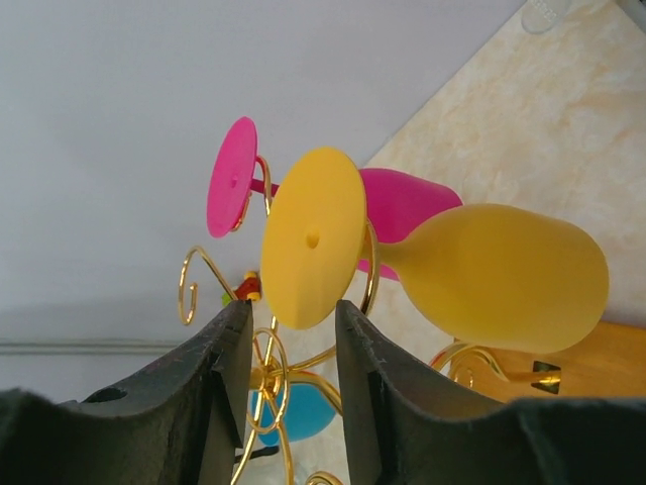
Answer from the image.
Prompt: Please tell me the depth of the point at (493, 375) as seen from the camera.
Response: Roughly 17.9in.

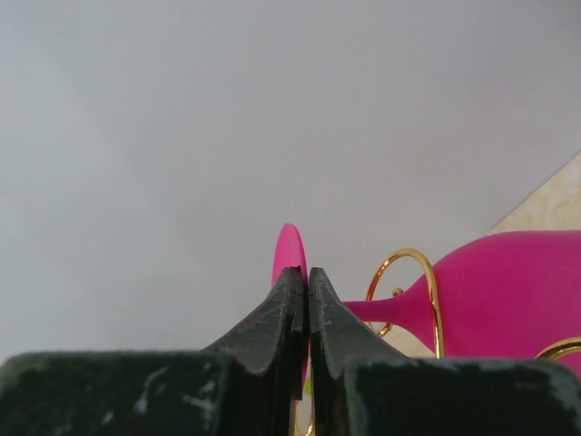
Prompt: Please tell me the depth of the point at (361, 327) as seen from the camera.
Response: Roughly 3.5in.

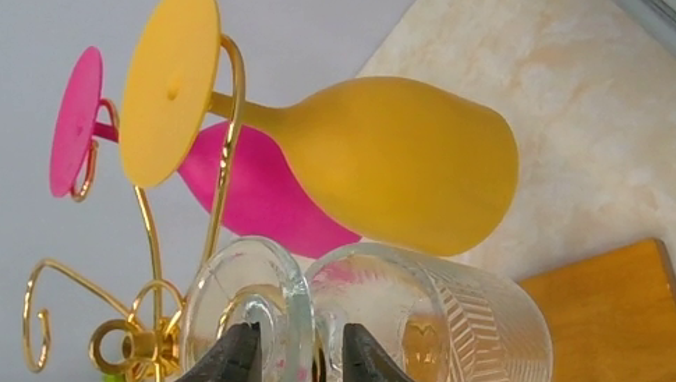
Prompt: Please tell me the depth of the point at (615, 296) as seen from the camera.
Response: Roughly 15.9in.

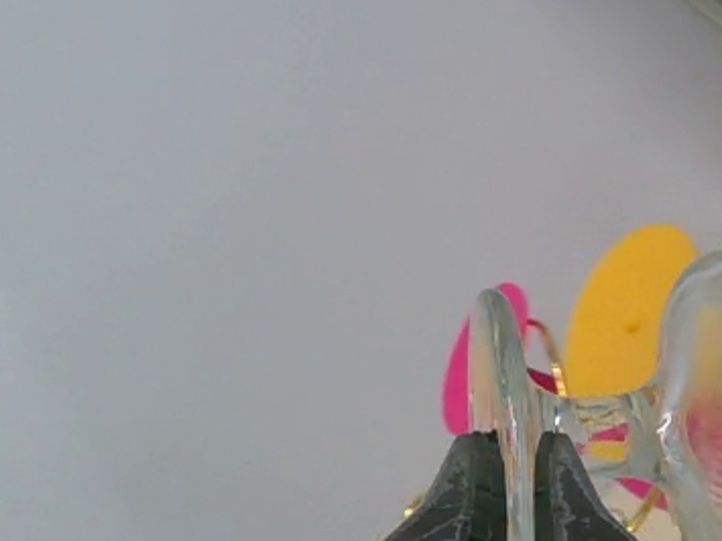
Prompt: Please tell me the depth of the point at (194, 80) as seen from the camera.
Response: Roughly 23.6in.

